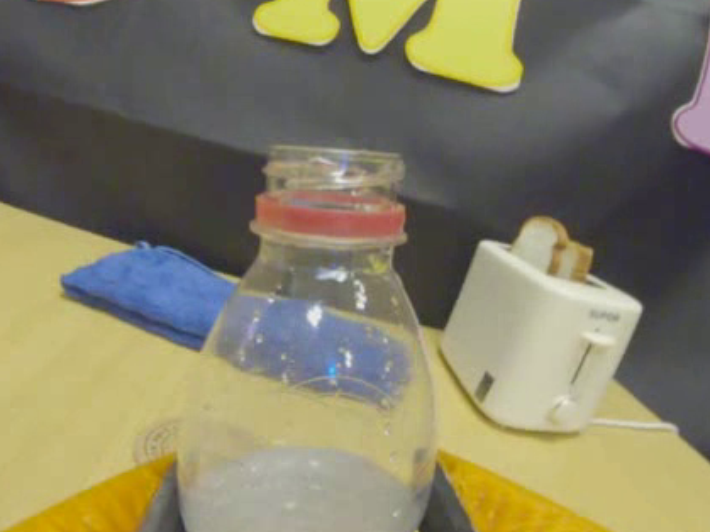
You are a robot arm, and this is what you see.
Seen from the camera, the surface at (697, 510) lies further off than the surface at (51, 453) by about 111 millimetres.
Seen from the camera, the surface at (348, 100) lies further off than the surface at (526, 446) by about 189 millimetres.
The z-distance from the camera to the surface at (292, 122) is 674 millimetres.
